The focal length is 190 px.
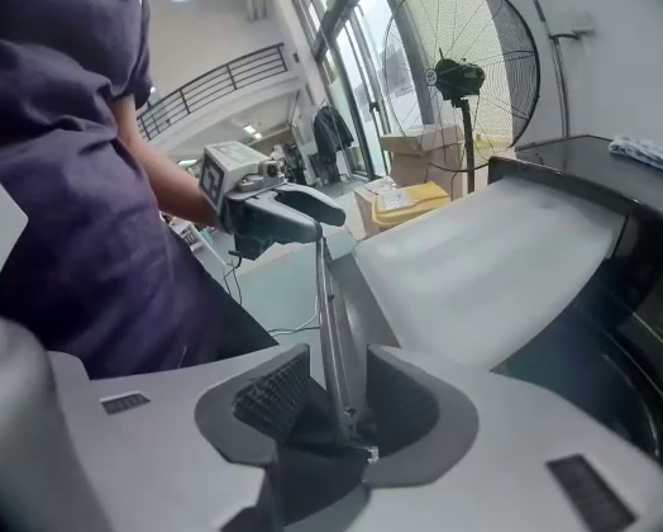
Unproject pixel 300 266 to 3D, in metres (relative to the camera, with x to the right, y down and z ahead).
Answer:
(-0.320, 0.009, 1.965)

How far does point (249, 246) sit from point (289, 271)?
5.675 feet

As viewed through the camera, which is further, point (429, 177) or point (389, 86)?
point (389, 86)

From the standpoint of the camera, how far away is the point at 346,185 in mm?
3694

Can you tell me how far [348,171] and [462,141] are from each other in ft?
10.09

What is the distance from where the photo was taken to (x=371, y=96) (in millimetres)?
1881

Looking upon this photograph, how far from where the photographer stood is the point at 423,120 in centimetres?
140.3

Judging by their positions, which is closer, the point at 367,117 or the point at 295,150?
the point at 367,117

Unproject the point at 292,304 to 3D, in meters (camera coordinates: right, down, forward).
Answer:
(-0.327, 0.330, 1.605)

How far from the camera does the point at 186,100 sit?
291.7 cm

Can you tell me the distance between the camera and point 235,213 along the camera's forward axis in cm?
22.2

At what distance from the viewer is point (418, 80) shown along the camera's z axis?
1.14 metres

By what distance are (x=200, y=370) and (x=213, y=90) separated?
5669 millimetres

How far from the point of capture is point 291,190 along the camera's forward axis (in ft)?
0.83

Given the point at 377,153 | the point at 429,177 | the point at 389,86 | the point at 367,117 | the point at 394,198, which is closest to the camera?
the point at 394,198

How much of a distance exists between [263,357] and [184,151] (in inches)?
242.81

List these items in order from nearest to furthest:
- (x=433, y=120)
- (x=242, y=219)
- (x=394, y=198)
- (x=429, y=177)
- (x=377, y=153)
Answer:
(x=242, y=219), (x=394, y=198), (x=429, y=177), (x=433, y=120), (x=377, y=153)

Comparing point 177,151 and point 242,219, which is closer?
point 242,219

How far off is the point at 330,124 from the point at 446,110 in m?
2.16

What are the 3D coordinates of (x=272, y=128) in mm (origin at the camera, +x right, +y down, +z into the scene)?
(-1600, -3621, 4255)

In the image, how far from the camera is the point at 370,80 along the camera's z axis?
170.9 cm

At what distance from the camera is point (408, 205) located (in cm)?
84.3

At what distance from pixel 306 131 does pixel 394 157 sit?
374.8 centimetres
